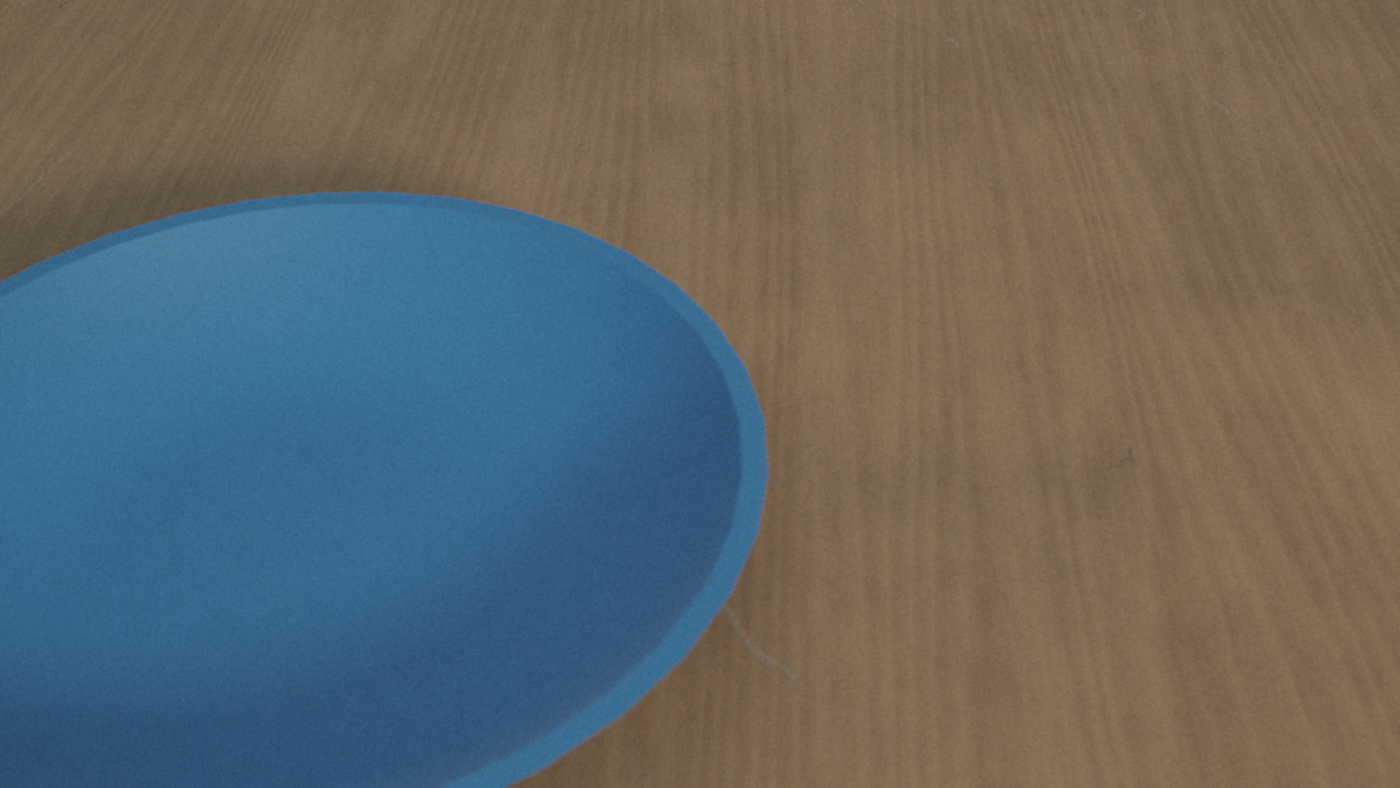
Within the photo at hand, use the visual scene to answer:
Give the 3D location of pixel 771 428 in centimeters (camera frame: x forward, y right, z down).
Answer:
(22.7, 1.0, 0.5)

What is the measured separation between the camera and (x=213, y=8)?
0.324 metres

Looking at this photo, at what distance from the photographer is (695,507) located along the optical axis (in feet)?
0.638

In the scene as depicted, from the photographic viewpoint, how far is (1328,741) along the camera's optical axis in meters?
0.186

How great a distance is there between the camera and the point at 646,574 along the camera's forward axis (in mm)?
192

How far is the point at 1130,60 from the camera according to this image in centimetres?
30.8

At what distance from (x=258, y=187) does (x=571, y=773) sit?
13.3 cm

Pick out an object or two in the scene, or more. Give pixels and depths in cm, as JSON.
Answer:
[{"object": "bowl", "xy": [354, 496], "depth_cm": 21.1}]

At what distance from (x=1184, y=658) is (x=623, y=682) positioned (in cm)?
7.1

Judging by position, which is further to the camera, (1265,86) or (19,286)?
(1265,86)

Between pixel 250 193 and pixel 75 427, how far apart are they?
0.069m

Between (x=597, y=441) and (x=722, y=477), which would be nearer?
(x=722, y=477)

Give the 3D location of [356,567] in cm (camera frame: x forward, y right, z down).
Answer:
(20.1, -4.2, 2.1)

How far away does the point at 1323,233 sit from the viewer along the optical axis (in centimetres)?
26.4

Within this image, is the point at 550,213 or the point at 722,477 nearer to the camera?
the point at 722,477

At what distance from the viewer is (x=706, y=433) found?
201 mm

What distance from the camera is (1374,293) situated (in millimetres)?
251

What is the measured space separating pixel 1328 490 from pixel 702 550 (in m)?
0.088
